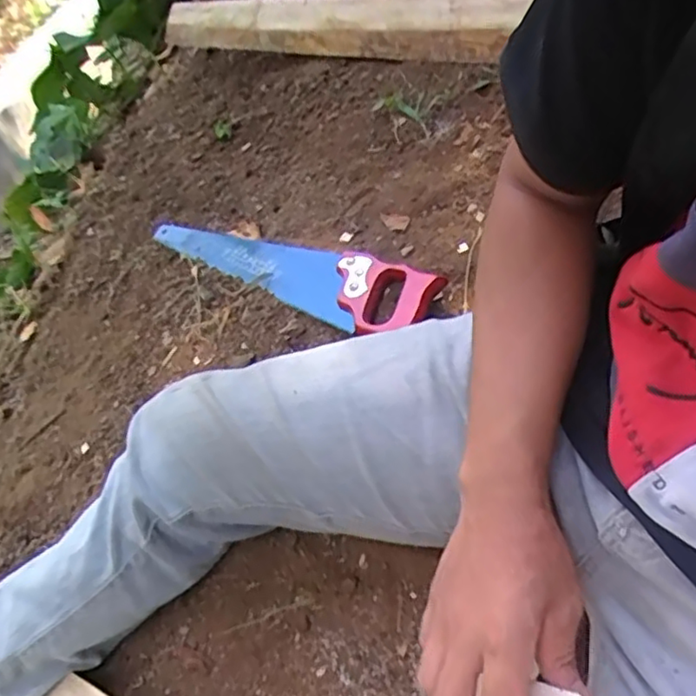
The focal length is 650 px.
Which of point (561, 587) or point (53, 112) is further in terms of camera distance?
point (53, 112)

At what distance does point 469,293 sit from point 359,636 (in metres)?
0.347

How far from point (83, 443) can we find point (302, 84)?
0.642m

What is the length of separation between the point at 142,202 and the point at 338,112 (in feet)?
1.096

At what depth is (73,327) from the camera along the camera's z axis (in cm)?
100.7

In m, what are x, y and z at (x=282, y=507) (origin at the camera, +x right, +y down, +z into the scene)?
(-0.050, 0.121, 0.492)

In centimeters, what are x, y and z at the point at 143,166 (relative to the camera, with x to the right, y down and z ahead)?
(-33.9, -30.2, 107.5)

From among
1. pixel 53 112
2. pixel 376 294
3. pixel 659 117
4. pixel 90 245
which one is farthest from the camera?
pixel 53 112

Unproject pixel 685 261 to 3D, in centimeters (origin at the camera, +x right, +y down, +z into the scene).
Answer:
(14.5, -3.7, 27.8)

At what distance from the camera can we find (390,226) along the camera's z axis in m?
0.776

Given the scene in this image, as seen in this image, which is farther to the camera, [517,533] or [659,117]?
[517,533]

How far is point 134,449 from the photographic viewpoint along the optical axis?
1.724 feet

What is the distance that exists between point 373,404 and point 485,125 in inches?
20.59

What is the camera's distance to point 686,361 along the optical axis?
337 millimetres

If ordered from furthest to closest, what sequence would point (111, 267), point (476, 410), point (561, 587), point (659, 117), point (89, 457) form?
point (111, 267)
point (89, 457)
point (476, 410)
point (561, 587)
point (659, 117)

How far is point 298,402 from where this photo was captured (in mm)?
485

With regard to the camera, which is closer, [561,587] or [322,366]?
[561,587]

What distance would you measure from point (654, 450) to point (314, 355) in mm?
265

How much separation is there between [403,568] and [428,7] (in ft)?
2.651

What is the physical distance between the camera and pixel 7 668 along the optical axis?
1.813ft

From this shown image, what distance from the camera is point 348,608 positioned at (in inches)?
20.88

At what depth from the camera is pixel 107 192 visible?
114.9 centimetres

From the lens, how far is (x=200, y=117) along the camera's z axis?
43.64 inches
